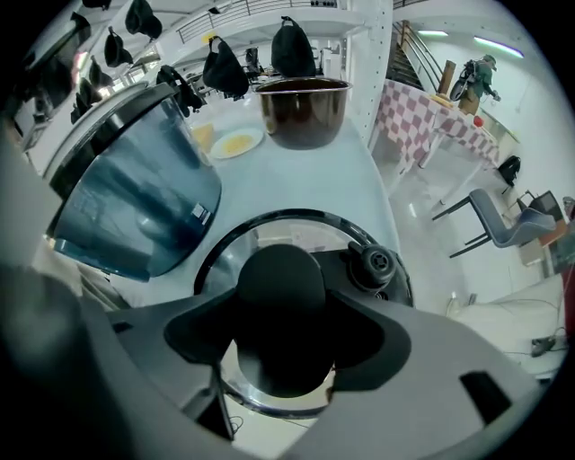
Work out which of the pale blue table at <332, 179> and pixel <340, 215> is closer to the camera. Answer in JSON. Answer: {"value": "pixel <340, 215>"}
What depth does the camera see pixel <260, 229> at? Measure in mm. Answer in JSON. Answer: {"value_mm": 178}
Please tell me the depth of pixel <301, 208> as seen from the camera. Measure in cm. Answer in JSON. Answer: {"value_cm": 19.2}
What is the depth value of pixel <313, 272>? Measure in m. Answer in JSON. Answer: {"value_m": 0.096}
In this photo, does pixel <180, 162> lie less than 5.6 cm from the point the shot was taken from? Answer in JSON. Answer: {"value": false}
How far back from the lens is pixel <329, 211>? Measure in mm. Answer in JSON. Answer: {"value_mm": 203}
